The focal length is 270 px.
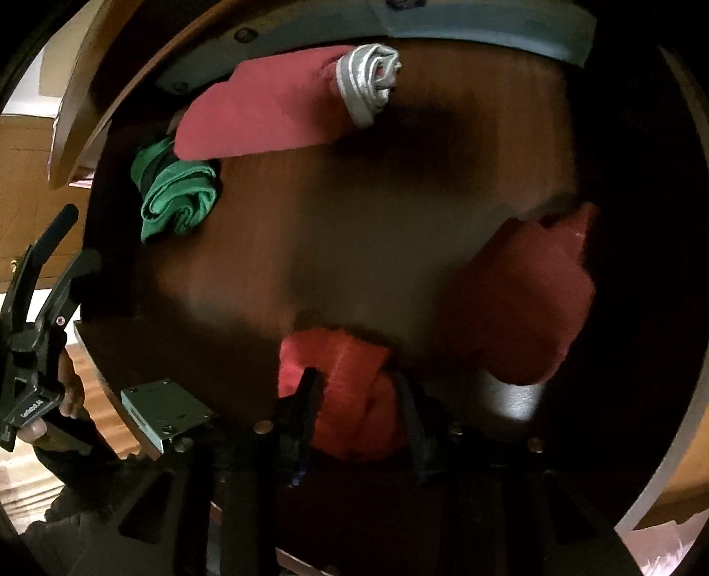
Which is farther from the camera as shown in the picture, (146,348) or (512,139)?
(146,348)

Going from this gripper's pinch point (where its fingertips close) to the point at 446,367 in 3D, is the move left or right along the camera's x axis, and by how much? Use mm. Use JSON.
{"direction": "right", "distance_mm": 40}

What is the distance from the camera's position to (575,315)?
79 millimetres

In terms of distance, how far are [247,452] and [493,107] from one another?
0.618 feet

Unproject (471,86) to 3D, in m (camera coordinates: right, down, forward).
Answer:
(0.065, -0.126, 0.111)

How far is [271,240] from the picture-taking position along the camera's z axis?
0.519 feet

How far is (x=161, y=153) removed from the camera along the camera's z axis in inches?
6.26

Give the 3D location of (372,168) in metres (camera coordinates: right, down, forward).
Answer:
(0.007, -0.072, 0.133)

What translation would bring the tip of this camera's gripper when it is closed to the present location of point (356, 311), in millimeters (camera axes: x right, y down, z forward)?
(-2, -32, 10)

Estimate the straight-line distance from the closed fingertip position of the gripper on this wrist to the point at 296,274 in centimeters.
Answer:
6.8

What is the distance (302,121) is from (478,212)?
0.344 feet

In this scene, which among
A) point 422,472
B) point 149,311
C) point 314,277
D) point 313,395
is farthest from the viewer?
point 149,311

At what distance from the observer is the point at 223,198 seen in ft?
0.576

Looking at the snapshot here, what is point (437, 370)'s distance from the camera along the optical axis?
12.4cm

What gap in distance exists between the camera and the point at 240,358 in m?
0.169

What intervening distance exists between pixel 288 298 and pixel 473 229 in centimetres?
10.6

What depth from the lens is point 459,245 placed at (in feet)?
0.391

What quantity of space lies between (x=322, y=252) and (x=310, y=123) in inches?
2.92

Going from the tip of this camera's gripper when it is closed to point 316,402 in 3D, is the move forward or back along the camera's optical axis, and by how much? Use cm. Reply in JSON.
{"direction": "back", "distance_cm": 2.7}

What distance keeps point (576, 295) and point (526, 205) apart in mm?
50

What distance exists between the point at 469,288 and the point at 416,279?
1.30 inches

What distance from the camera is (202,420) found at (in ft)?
0.364

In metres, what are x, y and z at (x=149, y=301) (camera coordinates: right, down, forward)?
(-0.215, -0.002, 0.219)

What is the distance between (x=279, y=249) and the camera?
0.512 feet

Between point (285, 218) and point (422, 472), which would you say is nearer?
point (422, 472)

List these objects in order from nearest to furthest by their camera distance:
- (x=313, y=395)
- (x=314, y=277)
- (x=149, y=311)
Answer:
(x=313, y=395) → (x=314, y=277) → (x=149, y=311)
